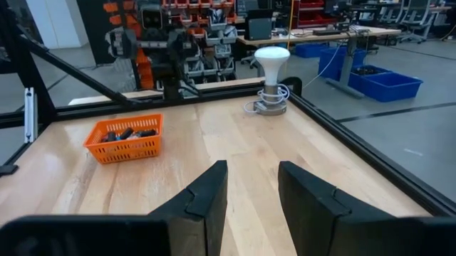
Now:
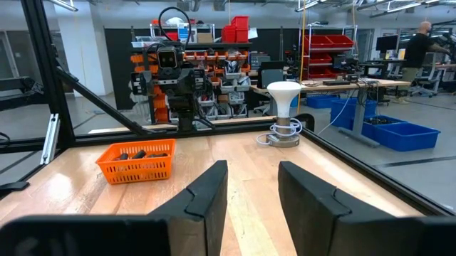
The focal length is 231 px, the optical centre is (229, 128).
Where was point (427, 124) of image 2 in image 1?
[411, 74]
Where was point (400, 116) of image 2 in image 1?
[387, 66]
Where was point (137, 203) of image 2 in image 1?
[130, 183]
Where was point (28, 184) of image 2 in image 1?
[17, 167]
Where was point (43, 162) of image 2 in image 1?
[28, 140]
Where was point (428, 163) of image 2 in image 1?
[408, 112]
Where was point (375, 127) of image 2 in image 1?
[362, 78]
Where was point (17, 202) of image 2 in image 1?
[9, 187]
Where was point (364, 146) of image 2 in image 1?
[349, 97]
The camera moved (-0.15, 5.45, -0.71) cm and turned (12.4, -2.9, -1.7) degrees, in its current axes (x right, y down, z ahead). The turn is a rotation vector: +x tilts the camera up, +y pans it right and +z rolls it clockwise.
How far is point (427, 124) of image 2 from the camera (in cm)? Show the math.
Same point in image 1: (411, 74)
Lens distortion: small
Without the rotation = (411, 74) rotated by (-12.4, 2.9, 1.7) degrees = (427, 129)
Disparity in y = 129 − 124 = 5 px, too small to triangulate
Depth by eye ≈ 338.9 cm
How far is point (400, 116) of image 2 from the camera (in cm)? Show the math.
Same point in image 1: (387, 66)
Lens distortion: small
Without the rotation = (387, 66) rotated by (-12.4, 2.9, 1.7) degrees = (400, 121)
Disparity in y = 121 − 116 = 5 px, too small to triangulate
Depth by eye ≈ 378.7 cm
